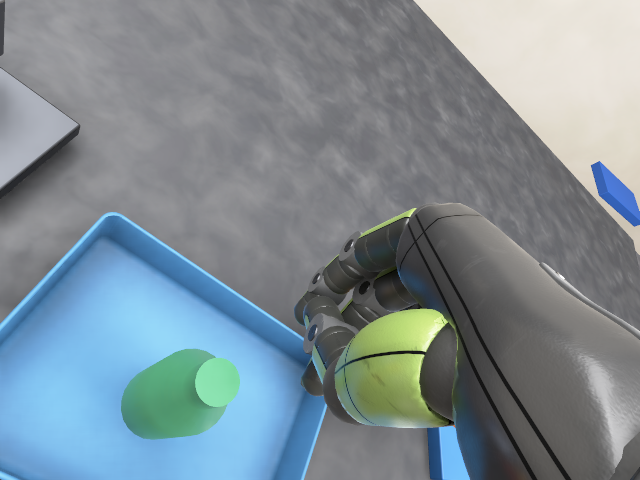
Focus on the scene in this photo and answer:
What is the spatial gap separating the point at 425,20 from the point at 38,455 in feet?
3.10

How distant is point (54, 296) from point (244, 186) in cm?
20.1

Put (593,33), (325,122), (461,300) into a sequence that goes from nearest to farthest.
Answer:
1. (461,300)
2. (325,122)
3. (593,33)

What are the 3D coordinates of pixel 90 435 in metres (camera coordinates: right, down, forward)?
(-0.150, 0.127, 0.273)

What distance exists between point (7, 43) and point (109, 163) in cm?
12.5

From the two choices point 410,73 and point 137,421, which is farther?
point 410,73

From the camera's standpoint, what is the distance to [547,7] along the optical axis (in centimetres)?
150.3

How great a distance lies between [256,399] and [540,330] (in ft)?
1.01

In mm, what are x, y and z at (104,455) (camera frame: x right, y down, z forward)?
(-141, 141, 273)

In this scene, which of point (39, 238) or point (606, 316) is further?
point (39, 238)

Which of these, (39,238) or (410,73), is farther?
(410,73)

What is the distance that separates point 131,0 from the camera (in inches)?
17.28

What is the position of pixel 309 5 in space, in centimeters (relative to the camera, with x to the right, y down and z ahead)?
(-1.6, -35.7, 63.7)

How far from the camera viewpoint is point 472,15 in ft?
5.24

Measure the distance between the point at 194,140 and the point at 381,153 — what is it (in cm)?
28.0

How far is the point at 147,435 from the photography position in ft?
0.78

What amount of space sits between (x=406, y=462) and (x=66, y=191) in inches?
15.60

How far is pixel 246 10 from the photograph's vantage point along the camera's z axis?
0.54 meters

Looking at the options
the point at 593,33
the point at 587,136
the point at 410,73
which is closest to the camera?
the point at 410,73

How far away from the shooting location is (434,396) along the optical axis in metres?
0.09

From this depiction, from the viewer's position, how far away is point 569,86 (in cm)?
166.9

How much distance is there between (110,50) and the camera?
0.40 meters

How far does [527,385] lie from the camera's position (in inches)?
2.85
